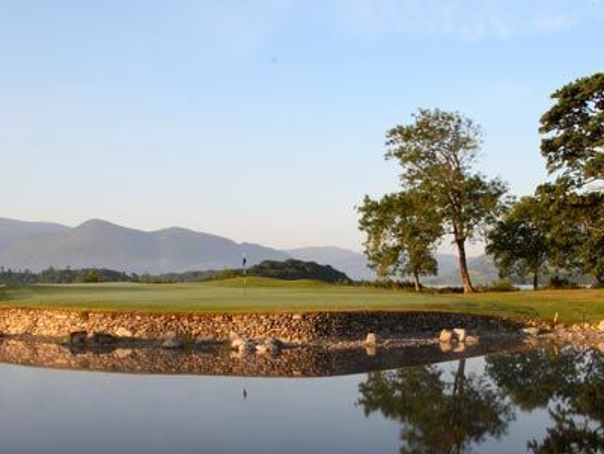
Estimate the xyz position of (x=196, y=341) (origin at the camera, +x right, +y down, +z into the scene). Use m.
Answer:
(-4.56, 4.97, 30.38)

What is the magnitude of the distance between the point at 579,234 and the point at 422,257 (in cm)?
2101

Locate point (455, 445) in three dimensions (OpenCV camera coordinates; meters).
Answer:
(2.96, 4.20, 13.22)

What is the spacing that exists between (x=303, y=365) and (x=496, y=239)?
41.0 m

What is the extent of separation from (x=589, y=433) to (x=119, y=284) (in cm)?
5246

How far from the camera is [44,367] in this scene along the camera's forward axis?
23.8 meters

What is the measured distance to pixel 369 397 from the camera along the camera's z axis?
18.3 m

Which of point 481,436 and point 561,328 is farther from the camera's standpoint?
point 561,328

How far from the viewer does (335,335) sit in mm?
31204

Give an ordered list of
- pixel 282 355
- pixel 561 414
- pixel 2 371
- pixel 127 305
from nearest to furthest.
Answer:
pixel 561 414 < pixel 2 371 < pixel 282 355 < pixel 127 305

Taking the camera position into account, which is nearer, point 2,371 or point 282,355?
point 2,371

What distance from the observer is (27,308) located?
34050 mm

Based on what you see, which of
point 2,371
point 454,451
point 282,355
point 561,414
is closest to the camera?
point 454,451

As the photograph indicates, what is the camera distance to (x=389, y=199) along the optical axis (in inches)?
2487

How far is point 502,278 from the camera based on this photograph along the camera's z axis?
65593 millimetres

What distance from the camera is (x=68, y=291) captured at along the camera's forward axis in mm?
45246

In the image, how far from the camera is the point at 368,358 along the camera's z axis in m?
25.9

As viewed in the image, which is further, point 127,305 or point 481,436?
point 127,305

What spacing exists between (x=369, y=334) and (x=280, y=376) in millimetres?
9627

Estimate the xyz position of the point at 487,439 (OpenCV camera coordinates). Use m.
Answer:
(3.73, 4.27, 13.78)

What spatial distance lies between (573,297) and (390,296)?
12.0 m

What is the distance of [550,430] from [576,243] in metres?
26.7

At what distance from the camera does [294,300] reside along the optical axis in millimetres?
37081
